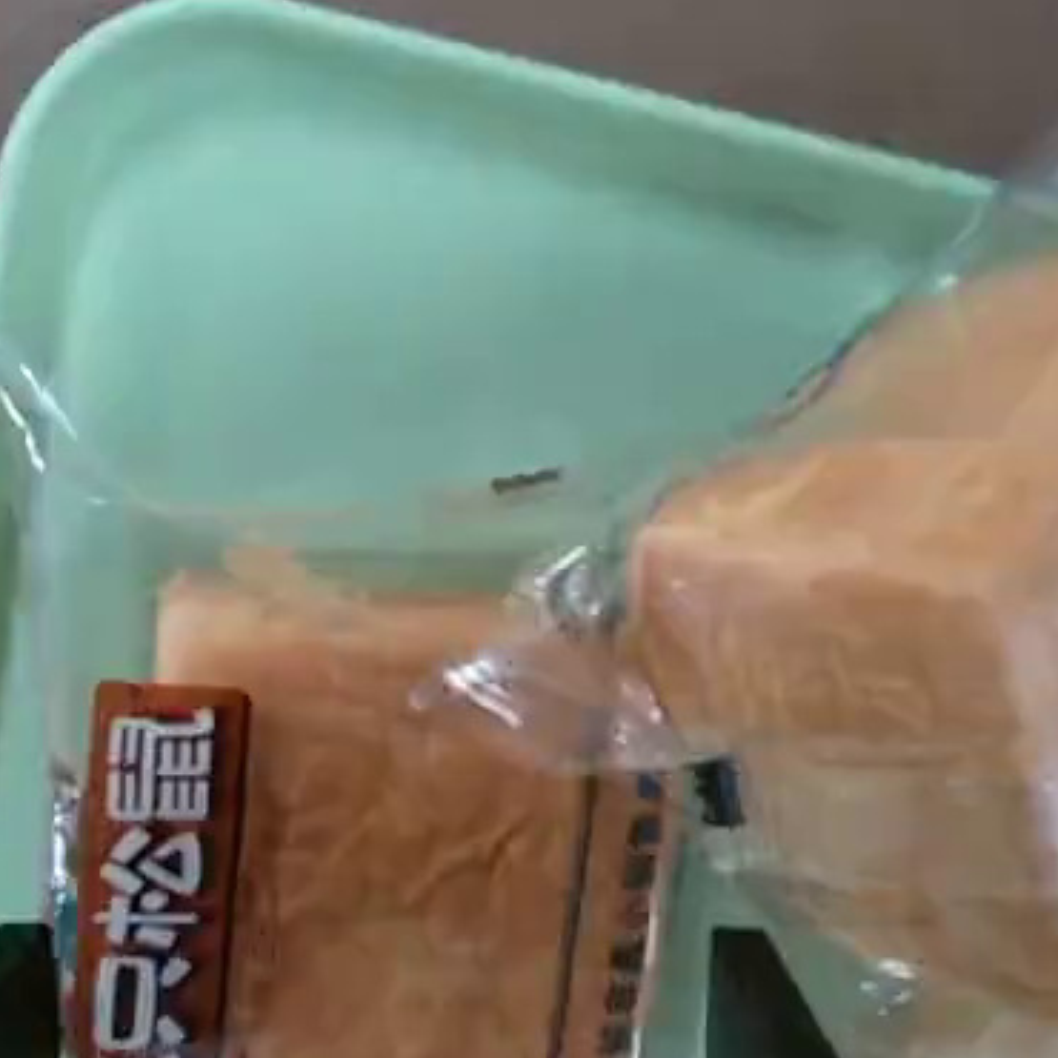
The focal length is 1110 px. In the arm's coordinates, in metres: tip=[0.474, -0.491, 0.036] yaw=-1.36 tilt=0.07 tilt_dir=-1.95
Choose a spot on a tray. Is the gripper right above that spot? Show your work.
Tray: at (421, 261)
Where the gripper would land: (389, 944)
Offset right in the picture ≈ 0.005 m
Offset up in the picture ≈ 0.097 m
Picture right, in the arm's axes = (cos(yaw), sin(yaw)) = (cos(-1.36), sin(-1.36)) = (0.209, -0.978)
Picture up, in the arm's axes = (-sin(yaw), cos(yaw)) = (0.978, 0.209)
Move = offset right · picture right + offset up · picture up = 0.005 · (0.209, -0.978) + 0.097 · (0.978, 0.209) = (0.096, 0.015) m
Goal = tip + move = (0.474, -0.491) + (0.096, 0.015) = (0.570, -0.476) m
Distance to move = √(0.096² + 0.015²) = 0.097 m
Lined up (within 0.02 m)? 0.097 ≥ 0.02, so no
